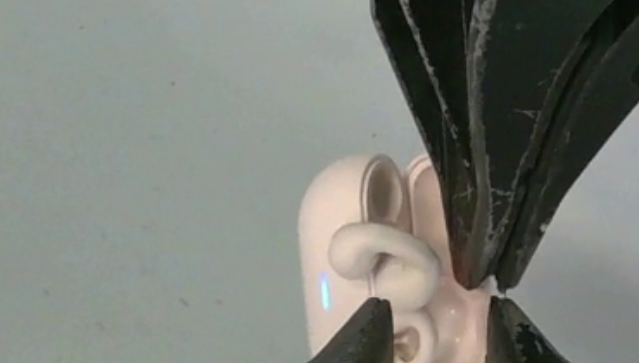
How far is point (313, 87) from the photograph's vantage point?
0.426 metres

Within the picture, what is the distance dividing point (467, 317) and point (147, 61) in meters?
0.256

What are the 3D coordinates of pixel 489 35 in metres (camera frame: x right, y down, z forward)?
(0.027, -0.023, 0.117)

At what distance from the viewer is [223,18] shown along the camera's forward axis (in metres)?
0.410

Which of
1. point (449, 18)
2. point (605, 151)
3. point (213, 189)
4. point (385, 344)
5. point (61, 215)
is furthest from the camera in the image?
point (605, 151)

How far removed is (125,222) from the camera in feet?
1.249

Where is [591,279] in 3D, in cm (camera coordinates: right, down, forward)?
(18.9, 6.8, 49.3)

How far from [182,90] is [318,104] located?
0.244ft

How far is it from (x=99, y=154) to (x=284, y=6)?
128mm

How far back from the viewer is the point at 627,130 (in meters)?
0.519

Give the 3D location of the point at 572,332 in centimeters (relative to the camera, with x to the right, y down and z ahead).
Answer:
(17.2, 10.3, 48.2)

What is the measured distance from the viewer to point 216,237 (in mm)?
397

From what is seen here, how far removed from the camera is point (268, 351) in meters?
0.401

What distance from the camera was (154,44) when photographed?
0.395 metres

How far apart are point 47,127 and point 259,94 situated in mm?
105

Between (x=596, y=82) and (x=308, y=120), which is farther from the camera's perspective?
(x=308, y=120)

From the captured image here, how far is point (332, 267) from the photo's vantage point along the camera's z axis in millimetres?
179

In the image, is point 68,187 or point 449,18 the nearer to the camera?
point 449,18

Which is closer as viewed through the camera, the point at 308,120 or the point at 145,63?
the point at 145,63

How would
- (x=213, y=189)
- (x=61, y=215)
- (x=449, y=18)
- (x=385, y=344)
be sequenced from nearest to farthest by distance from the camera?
(x=385, y=344), (x=449, y=18), (x=61, y=215), (x=213, y=189)

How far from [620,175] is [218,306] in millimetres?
301

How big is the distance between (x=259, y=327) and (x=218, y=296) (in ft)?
0.091

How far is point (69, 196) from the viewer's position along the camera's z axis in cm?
37.3
